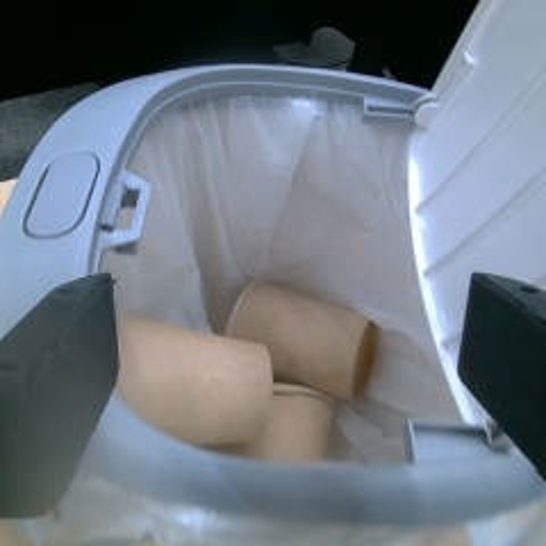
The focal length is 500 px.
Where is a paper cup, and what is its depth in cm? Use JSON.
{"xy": [317, 335], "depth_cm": 30.1}
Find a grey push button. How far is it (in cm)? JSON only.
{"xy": [62, 194], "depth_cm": 17.2}
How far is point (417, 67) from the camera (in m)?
1.377
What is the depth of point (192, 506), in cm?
12.6
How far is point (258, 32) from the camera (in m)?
1.607
